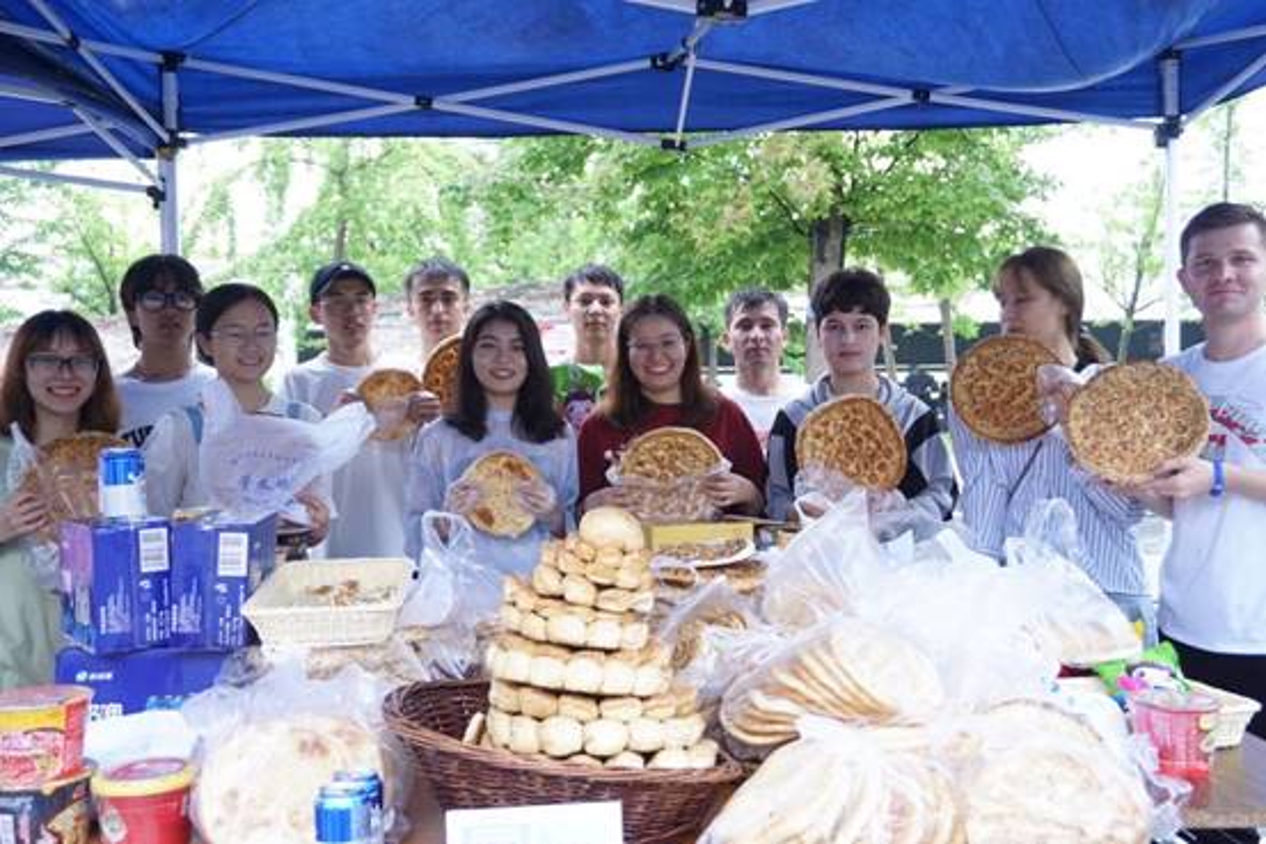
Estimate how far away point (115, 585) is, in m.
2.170
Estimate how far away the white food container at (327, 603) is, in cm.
210.4
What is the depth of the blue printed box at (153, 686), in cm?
223.4
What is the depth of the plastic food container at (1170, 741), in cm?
176.0
